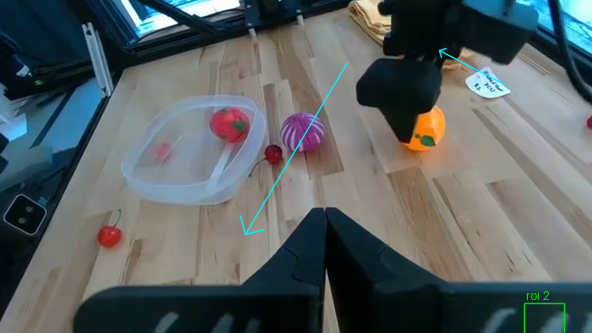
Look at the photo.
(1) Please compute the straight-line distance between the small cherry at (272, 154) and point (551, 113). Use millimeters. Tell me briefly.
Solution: Straight line: 342 millimeters.
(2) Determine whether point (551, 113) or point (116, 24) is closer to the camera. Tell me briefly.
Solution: It's point (551, 113).
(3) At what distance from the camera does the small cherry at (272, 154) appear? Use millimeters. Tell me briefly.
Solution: Around 401 millimeters.
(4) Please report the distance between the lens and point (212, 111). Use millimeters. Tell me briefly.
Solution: Somewhere near 443 millimeters.
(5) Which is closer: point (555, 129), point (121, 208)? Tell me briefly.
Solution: point (555, 129)
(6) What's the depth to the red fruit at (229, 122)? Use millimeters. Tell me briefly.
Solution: Somewhere near 423 millimeters.
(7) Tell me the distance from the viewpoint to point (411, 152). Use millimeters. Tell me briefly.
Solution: Close to 374 millimeters.
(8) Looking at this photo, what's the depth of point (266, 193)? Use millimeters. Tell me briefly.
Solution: The depth is 376 millimeters.
